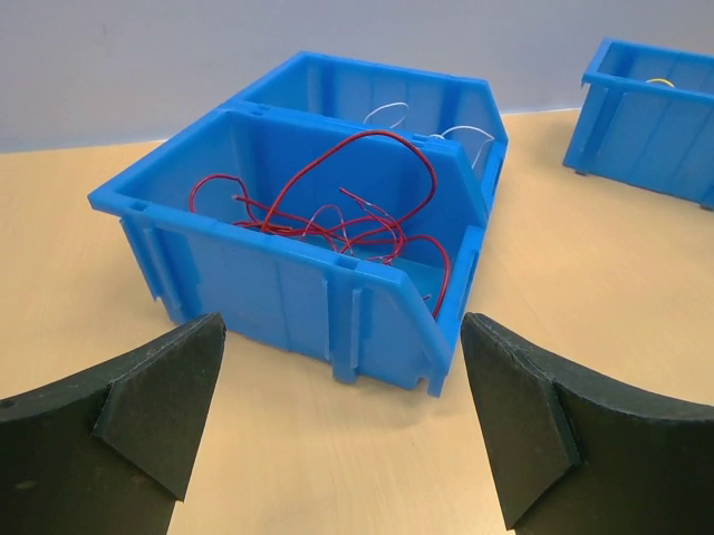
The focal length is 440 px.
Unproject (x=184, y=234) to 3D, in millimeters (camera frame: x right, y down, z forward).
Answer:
(-102, -23, 253)

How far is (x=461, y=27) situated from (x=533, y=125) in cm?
16.8

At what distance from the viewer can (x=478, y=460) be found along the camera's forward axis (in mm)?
268

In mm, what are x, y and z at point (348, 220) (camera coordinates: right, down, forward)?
(-10, -47, 385)

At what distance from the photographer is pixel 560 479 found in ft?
0.263

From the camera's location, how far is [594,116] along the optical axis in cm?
47.0

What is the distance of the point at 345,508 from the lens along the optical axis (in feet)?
0.805

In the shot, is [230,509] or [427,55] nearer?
[230,509]

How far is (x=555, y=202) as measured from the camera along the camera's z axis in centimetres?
47.3

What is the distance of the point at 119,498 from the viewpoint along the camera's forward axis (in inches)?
3.39

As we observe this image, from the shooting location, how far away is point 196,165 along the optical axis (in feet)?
1.102

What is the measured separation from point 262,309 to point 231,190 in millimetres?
144

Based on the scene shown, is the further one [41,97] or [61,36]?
[41,97]

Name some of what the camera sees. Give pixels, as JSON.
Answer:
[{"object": "red cables", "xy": [335, 217]}]

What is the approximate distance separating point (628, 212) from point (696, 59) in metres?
0.221

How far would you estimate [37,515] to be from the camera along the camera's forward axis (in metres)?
0.068

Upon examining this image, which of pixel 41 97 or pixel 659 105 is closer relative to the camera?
pixel 659 105

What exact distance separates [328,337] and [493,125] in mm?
296
